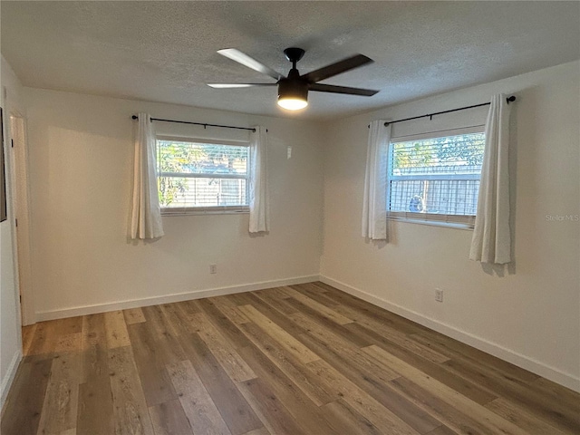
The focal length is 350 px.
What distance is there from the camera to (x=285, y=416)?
2.18 meters

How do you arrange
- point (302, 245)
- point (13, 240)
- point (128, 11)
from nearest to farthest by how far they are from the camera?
point (128, 11), point (13, 240), point (302, 245)

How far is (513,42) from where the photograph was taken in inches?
85.1

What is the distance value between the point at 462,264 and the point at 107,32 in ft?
10.9

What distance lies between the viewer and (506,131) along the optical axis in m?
2.81

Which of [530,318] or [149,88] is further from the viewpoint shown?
[149,88]

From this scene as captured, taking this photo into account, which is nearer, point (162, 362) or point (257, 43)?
point (257, 43)

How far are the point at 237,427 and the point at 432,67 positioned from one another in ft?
9.21

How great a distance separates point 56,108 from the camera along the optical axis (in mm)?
3496

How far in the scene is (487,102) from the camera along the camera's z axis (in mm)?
3014

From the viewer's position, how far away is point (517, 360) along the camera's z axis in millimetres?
2871

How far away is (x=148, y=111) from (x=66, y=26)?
1.89 metres

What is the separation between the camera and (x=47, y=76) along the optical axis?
3.00 m

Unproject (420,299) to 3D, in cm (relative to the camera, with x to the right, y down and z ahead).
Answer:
(138, 87, 371)

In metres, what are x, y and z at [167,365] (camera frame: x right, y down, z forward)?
(-0.96, 1.16, 2.75)

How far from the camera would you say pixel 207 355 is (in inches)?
115

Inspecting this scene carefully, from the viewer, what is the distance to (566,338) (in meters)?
2.58

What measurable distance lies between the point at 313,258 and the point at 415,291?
1.75 m

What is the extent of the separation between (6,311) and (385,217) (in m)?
3.50

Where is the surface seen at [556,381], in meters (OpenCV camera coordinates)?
(1.99, 1.23, 2.62)

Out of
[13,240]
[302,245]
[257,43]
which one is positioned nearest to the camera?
[257,43]

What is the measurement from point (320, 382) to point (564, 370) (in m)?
1.81

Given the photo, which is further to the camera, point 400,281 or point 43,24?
point 400,281
